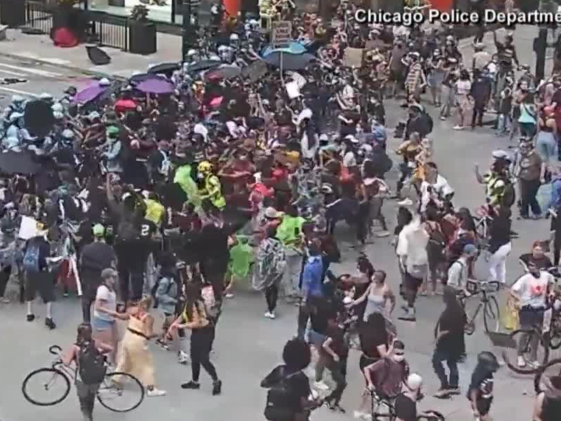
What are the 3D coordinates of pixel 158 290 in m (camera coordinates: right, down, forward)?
(-1.64, 1.08, 18.50)

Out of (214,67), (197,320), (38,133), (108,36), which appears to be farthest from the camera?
(108,36)

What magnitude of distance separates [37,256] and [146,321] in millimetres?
2852

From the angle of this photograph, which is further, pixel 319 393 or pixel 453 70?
pixel 453 70

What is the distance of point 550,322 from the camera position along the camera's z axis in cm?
1763

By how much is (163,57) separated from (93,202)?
52.5 feet

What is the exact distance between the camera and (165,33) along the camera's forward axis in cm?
3882

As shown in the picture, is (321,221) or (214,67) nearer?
(321,221)

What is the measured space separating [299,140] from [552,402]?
35.8 ft

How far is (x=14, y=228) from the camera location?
1941 centimetres

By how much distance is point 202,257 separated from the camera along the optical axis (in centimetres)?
1893

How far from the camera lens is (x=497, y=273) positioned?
19.9 m

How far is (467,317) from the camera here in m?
19.6

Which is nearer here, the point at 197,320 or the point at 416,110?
the point at 197,320

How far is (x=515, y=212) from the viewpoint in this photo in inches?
960

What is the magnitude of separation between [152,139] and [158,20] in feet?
53.4

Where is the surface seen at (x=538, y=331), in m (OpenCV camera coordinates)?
(3.28, 1.53, 17.66)

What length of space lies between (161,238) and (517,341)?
5.61 metres

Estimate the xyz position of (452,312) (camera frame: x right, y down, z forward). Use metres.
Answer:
(2.03, 1.21, 16.39)

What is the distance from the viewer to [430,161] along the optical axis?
75.9 feet

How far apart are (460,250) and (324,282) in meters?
2.25

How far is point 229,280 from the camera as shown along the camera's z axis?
20245mm

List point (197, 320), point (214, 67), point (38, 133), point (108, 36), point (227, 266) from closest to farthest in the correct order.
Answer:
point (197, 320) → point (227, 266) → point (38, 133) → point (214, 67) → point (108, 36)
